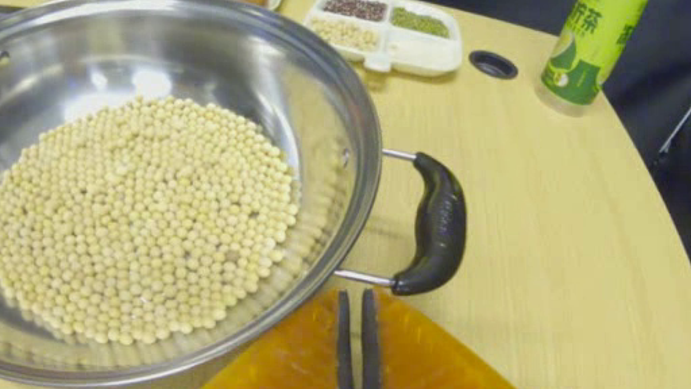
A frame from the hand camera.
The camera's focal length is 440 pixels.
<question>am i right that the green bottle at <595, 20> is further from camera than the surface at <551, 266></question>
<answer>yes</answer>
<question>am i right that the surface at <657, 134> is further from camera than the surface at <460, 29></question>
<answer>yes</answer>
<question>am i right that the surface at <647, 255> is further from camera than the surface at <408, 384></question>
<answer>yes</answer>
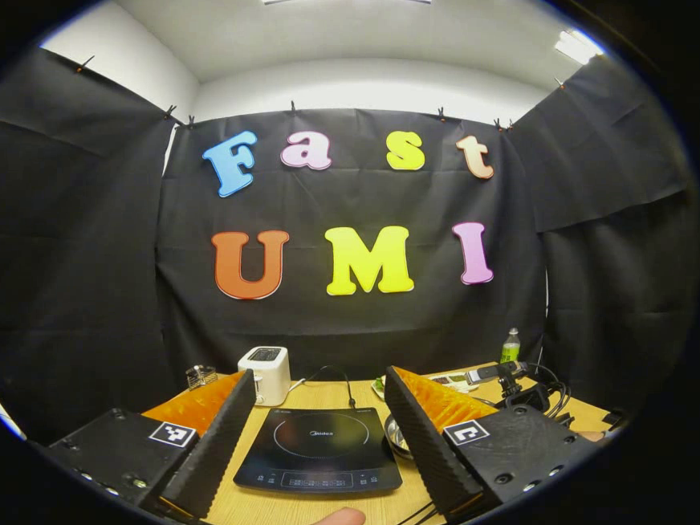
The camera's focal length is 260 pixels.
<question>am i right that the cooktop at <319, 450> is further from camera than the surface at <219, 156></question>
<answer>no</answer>
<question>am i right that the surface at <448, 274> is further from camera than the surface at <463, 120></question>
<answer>no</answer>
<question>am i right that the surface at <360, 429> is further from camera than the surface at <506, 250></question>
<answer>no</answer>
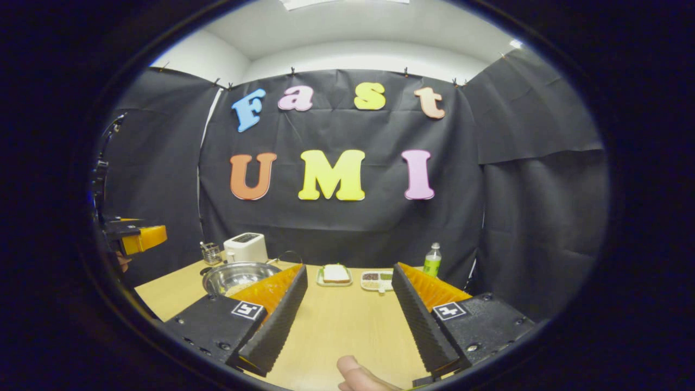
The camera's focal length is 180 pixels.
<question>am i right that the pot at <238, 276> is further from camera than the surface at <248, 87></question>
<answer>no</answer>
